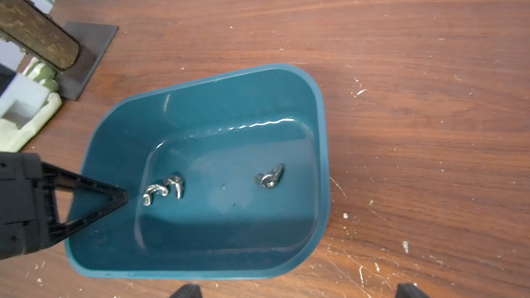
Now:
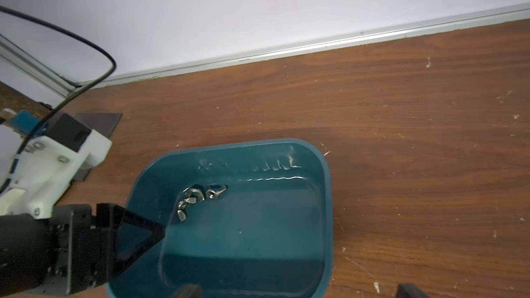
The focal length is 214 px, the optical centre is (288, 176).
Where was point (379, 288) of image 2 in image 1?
[409, 248]
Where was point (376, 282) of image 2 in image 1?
[405, 242]
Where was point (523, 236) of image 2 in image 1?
out of view
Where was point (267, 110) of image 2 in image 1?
[292, 35]
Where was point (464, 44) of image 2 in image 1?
out of view
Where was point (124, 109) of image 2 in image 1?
[121, 21]
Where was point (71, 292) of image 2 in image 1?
moved
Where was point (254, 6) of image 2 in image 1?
out of view
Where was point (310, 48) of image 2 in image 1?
out of view
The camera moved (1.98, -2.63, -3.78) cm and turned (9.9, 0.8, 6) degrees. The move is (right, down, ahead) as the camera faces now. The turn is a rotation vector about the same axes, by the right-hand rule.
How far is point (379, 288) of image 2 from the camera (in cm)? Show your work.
In image 1: (409, 248)
Lens distortion: small, but non-square pixels can throw off triangulation
Depth: about 21.9 cm
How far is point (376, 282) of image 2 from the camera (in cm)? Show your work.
In image 1: (405, 242)
Lens distortion: small, but non-square pixels can throw off triangulation
Depth: about 22.2 cm
